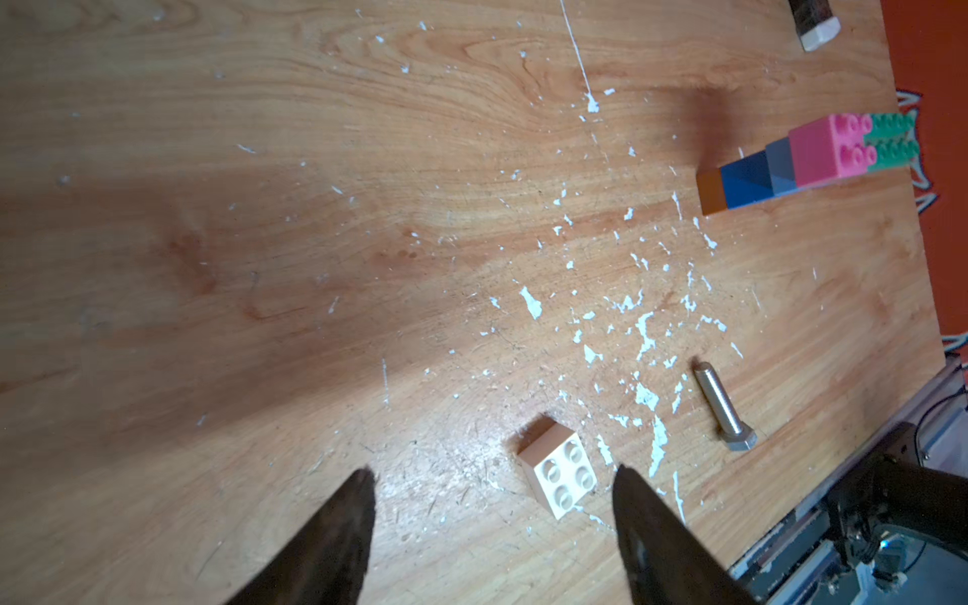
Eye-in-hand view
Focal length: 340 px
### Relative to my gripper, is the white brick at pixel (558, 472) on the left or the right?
Going by the photo, right.

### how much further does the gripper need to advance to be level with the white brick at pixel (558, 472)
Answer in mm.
Approximately 60 mm.

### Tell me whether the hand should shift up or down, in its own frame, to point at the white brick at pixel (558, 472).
Move down.

